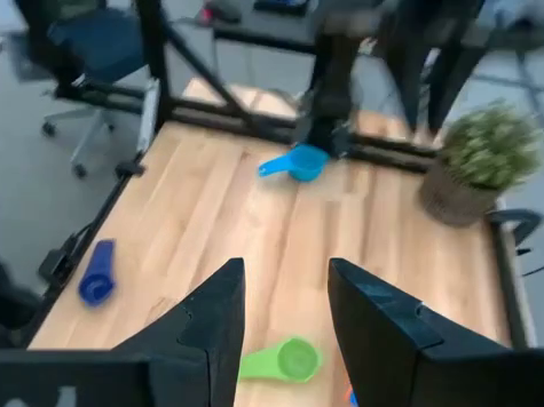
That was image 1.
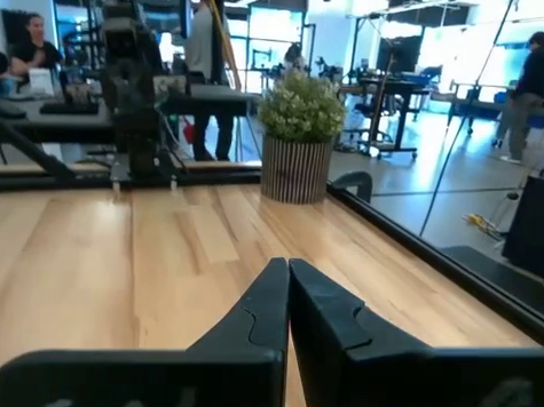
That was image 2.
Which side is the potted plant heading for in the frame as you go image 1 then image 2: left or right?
Left.
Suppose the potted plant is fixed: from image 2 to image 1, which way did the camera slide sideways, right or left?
Left.
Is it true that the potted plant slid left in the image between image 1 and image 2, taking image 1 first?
Yes.
